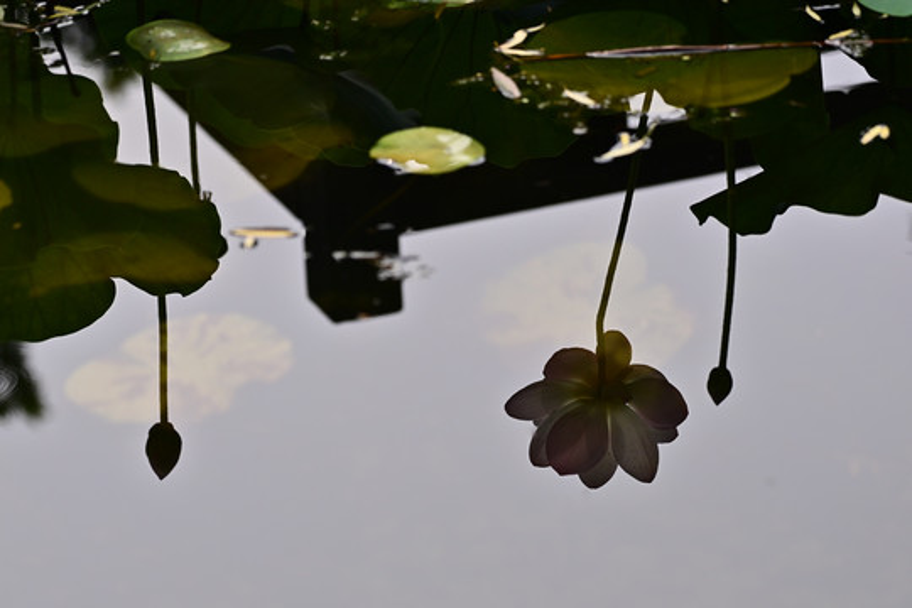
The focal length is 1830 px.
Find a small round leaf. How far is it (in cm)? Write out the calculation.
Pixel: (428, 151)
Edges: (370, 149), (483, 151)
Size in pixels = √((483 - 370)² + (151 - 149)²) = 113 px
True size ≈ 12.0 cm
Depth = focal length × true size / size in pixels = 1830 × 12.0 / 113 = 194.3 cm
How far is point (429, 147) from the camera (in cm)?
194.0
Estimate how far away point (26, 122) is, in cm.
201.9
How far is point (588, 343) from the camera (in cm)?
166.5
